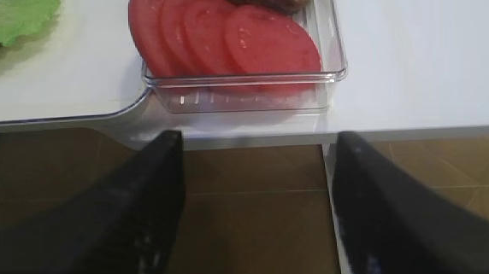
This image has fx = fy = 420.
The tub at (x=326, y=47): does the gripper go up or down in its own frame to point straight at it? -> Down.
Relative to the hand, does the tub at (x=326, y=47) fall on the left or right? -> Right.
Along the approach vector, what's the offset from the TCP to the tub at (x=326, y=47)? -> Around 21.4cm.
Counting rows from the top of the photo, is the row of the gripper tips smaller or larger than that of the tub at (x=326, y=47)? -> Larger.
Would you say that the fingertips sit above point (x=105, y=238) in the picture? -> Yes.
